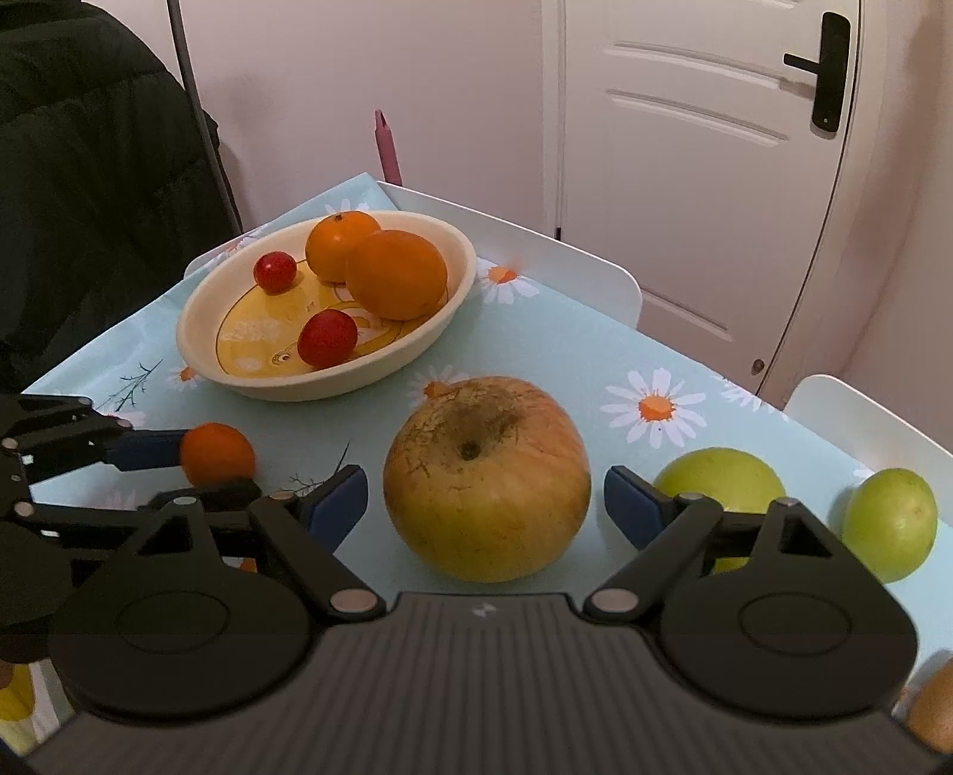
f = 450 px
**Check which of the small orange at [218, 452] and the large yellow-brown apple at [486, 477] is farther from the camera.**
The small orange.

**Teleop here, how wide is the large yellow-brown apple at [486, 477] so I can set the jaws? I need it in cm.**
6 cm.

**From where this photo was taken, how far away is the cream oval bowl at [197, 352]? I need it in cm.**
23 cm.

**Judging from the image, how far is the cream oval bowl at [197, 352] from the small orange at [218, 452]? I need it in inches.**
4 in.

